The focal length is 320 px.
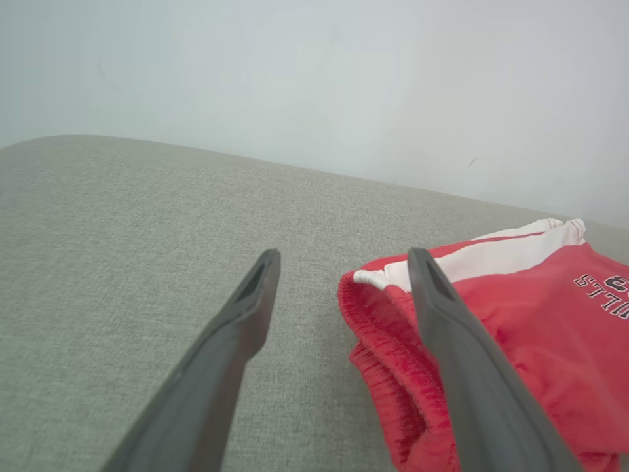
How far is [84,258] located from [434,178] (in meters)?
0.52

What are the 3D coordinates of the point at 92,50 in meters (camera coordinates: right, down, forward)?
(-0.311, -0.261, 0.465)

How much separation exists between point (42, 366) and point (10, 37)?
0.54 m

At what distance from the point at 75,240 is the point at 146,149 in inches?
6.32

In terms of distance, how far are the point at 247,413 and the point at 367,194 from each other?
0.25 m

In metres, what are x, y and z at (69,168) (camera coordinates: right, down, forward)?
(-0.223, -0.062, 0.301)

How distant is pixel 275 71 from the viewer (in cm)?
47.4

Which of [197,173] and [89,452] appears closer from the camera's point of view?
[89,452]

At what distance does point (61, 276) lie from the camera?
196 millimetres

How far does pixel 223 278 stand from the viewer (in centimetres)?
20.8

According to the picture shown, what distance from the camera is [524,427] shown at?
0.163ft

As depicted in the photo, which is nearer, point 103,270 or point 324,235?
point 103,270

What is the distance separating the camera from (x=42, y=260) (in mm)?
205

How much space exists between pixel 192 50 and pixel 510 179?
56.3 cm

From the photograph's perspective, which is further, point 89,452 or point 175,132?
point 175,132

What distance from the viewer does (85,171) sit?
11.74 inches

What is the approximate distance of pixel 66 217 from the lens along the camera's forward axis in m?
0.24

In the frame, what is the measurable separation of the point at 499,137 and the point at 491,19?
0.576ft

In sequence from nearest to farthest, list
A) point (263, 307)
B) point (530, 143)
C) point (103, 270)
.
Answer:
point (263, 307) → point (103, 270) → point (530, 143)

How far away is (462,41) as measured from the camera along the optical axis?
1.454 feet

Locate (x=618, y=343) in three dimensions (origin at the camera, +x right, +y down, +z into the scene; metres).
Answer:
(0.198, 0.070, 0.182)

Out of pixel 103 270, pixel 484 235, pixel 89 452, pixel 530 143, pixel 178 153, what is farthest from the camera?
pixel 530 143

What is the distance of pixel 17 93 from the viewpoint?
0.50 m
